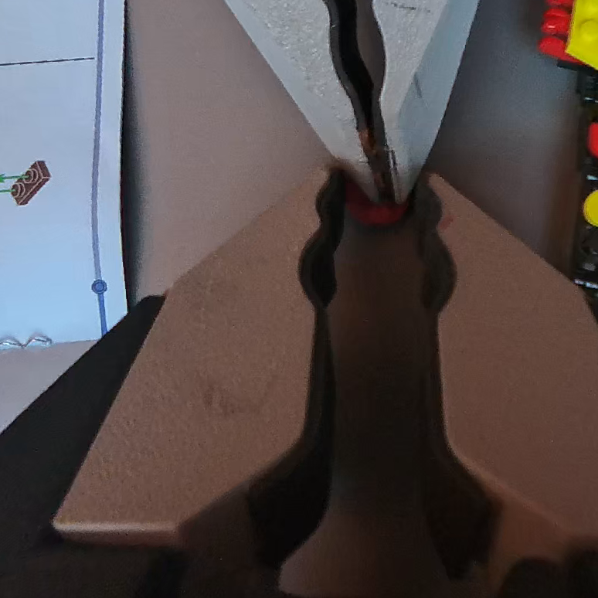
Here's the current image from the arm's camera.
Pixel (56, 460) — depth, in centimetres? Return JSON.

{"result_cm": 7.7}

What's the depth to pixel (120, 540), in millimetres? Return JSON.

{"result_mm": 69}

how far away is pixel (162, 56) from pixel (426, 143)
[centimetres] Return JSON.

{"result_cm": 7.6}

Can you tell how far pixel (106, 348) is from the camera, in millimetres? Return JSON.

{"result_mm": 91}

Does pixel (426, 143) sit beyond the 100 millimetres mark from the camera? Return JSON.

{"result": true}

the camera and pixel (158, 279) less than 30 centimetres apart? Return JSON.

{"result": true}

